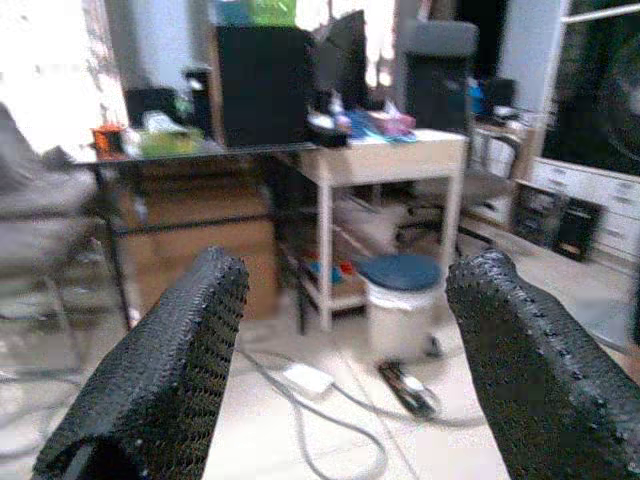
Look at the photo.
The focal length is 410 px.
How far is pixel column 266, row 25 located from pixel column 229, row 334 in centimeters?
119.3 centimeters
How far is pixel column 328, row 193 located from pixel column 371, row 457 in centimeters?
77.0 centimeters
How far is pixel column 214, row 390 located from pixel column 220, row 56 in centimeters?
116.5 centimeters
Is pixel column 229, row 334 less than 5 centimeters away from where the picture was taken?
Nope
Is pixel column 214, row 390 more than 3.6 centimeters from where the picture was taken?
Yep
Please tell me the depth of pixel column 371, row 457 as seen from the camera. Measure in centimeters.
101.5 centimeters
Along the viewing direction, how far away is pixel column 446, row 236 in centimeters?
155.3 centimeters
